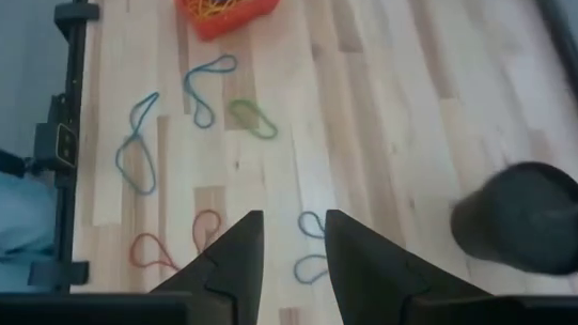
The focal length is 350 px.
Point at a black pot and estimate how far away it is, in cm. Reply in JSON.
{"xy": [515, 229], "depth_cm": 36.6}
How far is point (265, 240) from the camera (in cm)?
42.4
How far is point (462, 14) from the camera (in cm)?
56.0
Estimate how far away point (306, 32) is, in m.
0.521
